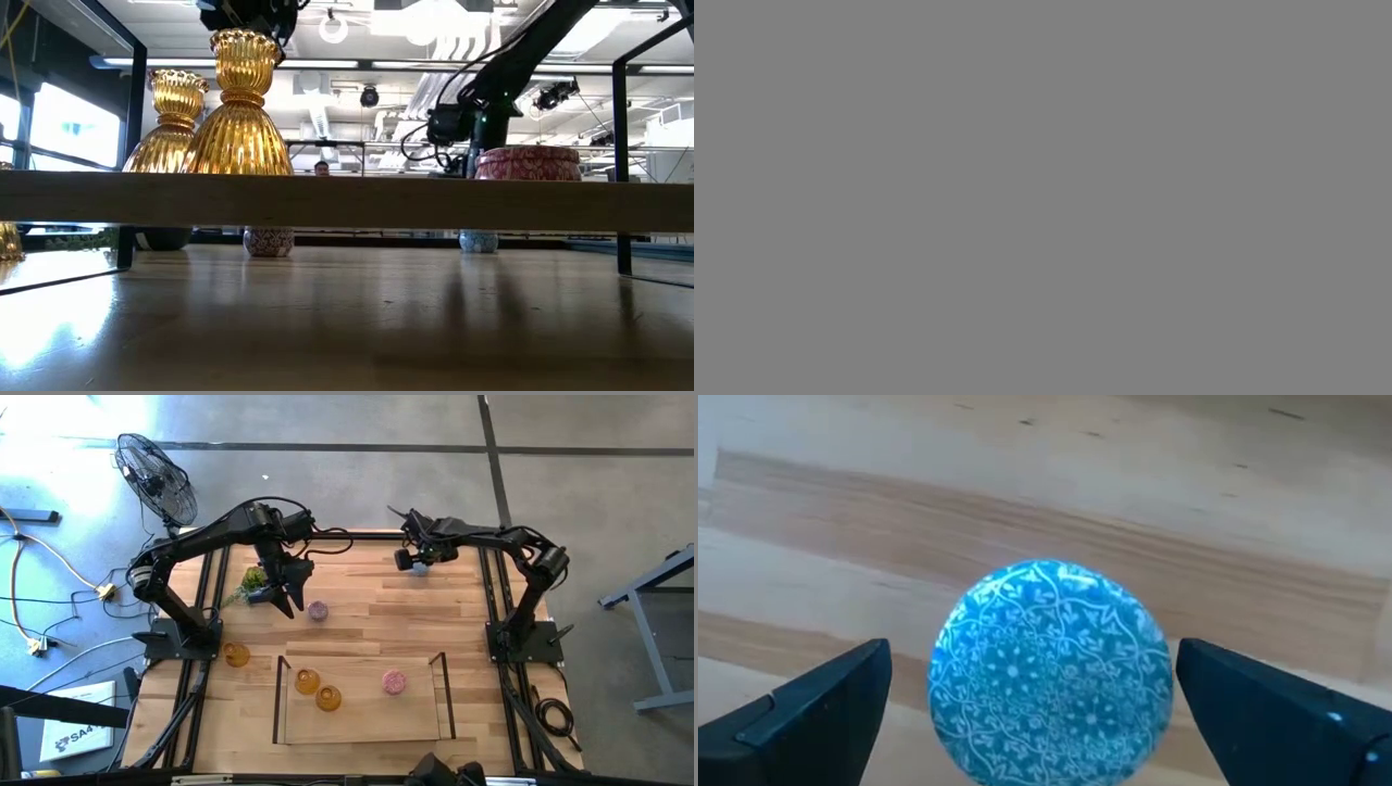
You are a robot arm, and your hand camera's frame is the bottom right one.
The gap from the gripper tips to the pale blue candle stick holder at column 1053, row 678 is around 0.4 inches.
